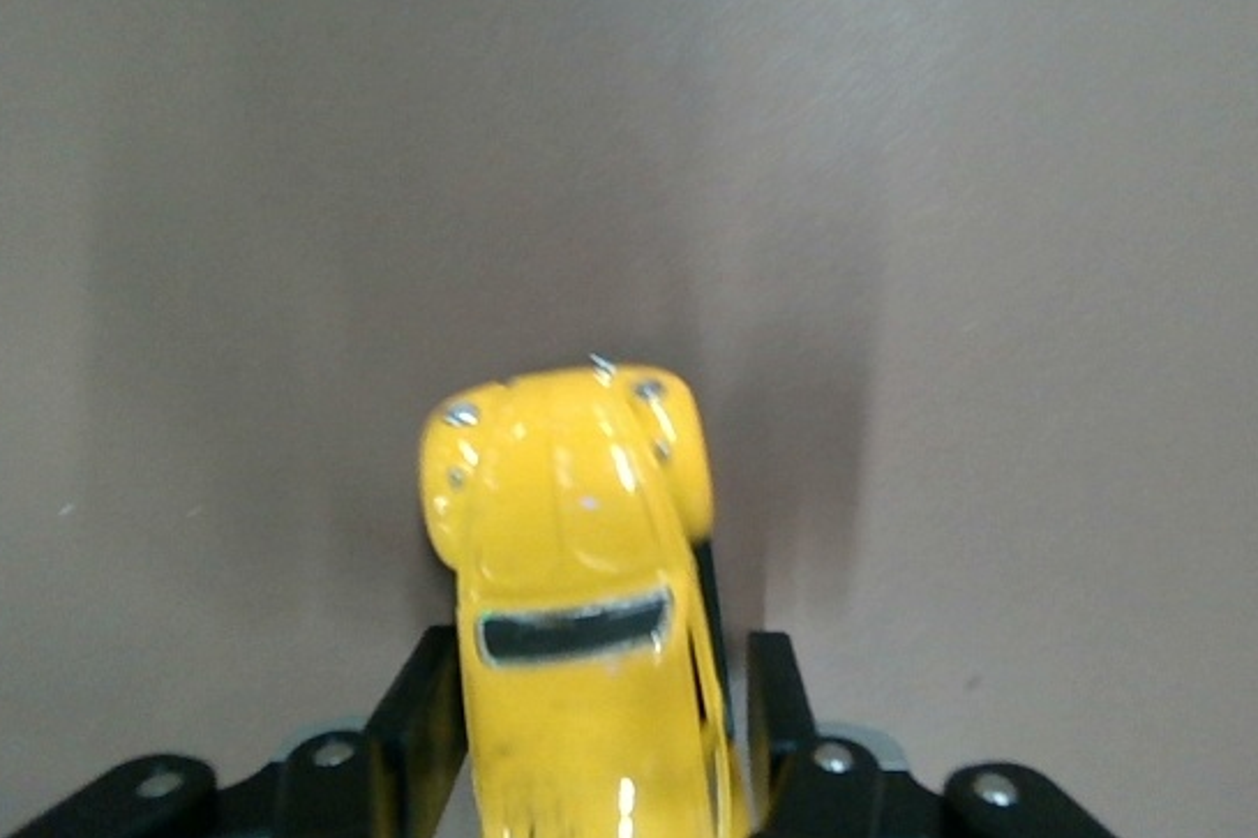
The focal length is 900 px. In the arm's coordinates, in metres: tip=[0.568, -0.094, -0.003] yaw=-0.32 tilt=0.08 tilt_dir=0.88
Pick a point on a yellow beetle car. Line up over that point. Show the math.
Yellow beetle car: at (575, 603)
Going straight down, the gripper lands at: (614, 677)
Error right in the image ≈ -0.005 m
Error up in the image ≈ 0.024 m
Image right, in the arm's axes = (cos(yaw), sin(yaw)) = (cos(-0.32), sin(-0.32)) = (0.949, -0.315)
Image up, in the arm's axes = (-sin(yaw), cos(yaw)) = (0.315, 0.949)
Move = error right · image right + error up · image up = -0.005 · (0.949, -0.315) + 0.024 · (0.315, 0.949) = (0.003, 0.024) m
Target = tip + move = (0.568, -0.094) + (0.003, 0.024) = (0.571, -0.070) m
Distance to move = √(0.003² + 0.024²) = 0.024 m
Lined up before moving (within 0.02 m)? 0.024 ≥ 0.02, so no
